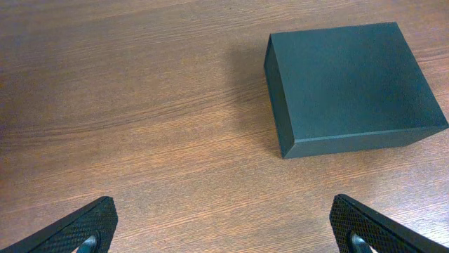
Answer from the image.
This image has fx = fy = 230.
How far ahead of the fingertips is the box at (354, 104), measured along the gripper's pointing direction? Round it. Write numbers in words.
Twenty-two centimetres.
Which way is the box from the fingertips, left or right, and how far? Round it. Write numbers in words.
Seventeen centimetres to the right.
